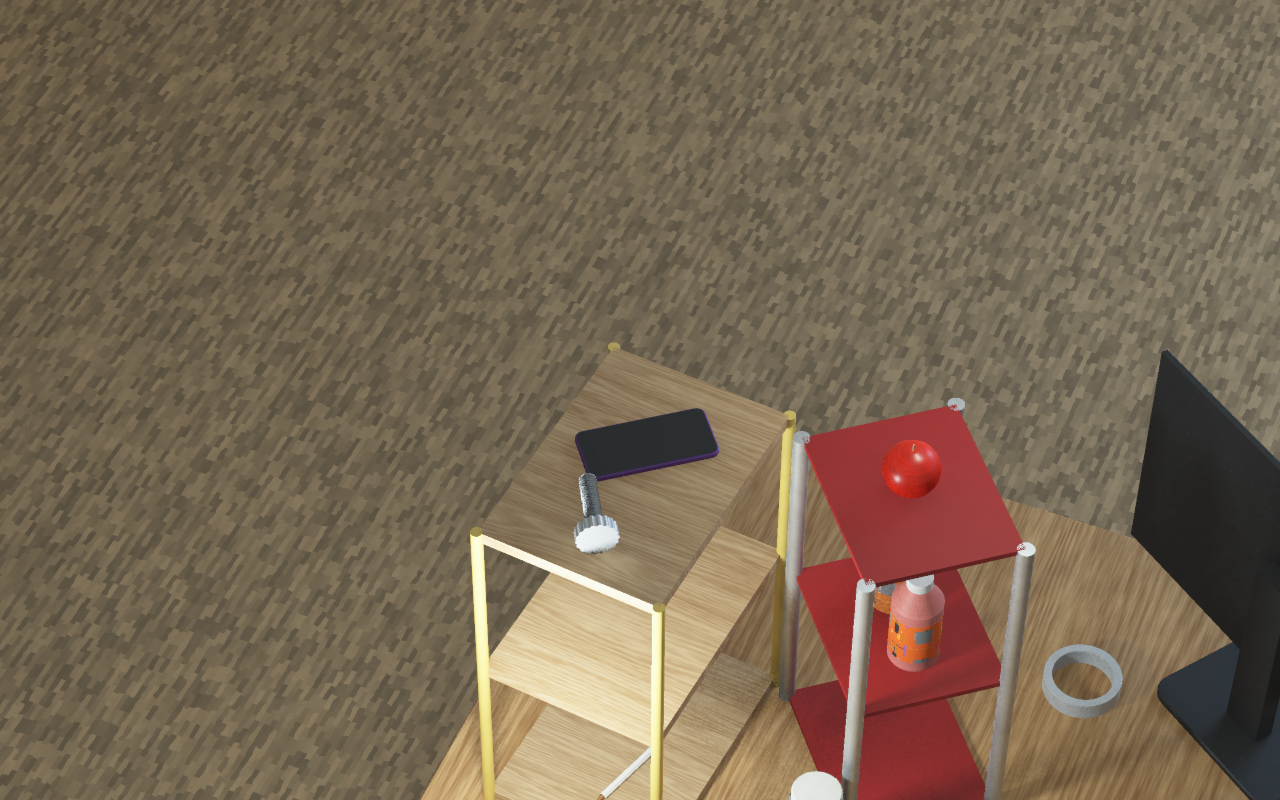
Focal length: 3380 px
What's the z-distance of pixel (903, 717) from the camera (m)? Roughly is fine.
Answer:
4.1 metres
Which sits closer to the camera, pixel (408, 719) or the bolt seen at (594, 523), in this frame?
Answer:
the bolt seen at (594, 523)
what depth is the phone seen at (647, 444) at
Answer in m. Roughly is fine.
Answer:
3.8 metres
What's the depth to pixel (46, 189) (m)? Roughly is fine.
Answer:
5.9 metres
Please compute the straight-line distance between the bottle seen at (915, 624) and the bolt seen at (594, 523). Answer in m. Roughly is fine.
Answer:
0.4 metres
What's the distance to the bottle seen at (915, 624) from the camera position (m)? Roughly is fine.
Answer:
3.8 metres
